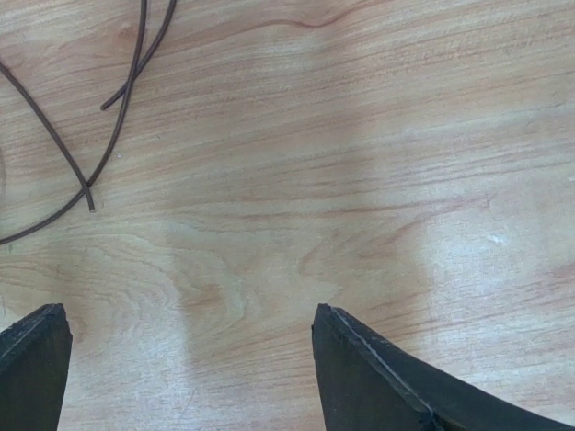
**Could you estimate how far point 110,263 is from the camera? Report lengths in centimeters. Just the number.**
19.4

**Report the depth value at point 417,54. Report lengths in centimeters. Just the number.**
18.4

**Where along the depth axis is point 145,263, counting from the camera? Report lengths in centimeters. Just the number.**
19.3

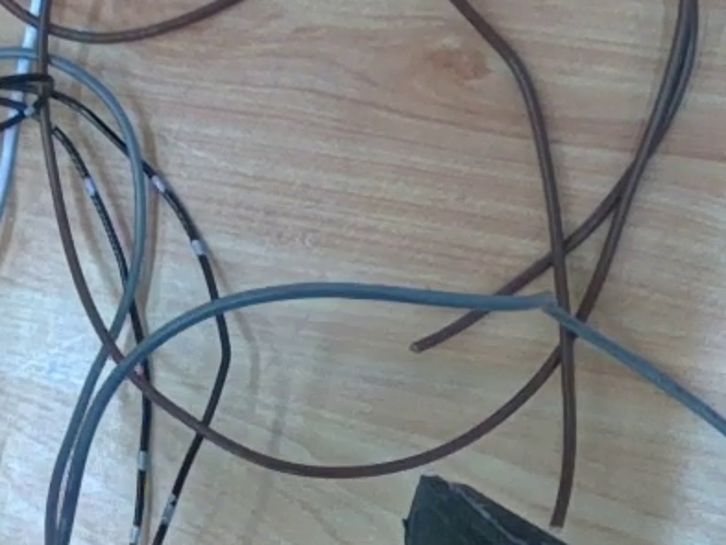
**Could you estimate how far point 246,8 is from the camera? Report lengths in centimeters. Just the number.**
20.3

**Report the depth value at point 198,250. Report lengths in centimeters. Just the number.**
20.3

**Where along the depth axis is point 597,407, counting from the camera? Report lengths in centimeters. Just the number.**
19.7

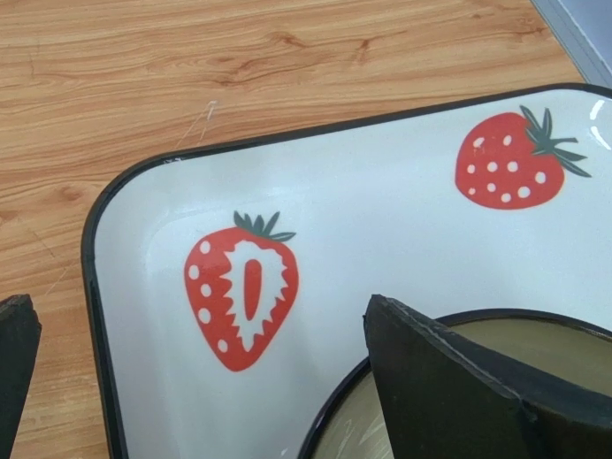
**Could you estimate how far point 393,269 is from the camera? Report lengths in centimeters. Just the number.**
24.3

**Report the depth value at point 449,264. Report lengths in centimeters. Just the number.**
24.8

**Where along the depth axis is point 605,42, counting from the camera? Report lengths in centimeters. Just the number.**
34.2

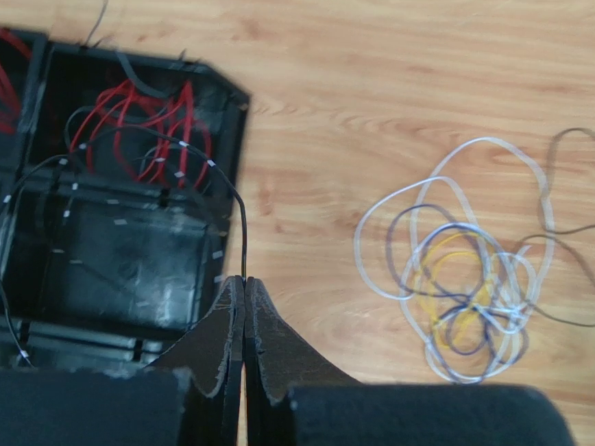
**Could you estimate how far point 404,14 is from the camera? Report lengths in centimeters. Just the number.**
49.3

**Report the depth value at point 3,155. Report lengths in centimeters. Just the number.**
40.5

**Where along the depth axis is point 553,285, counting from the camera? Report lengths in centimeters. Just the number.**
47.7

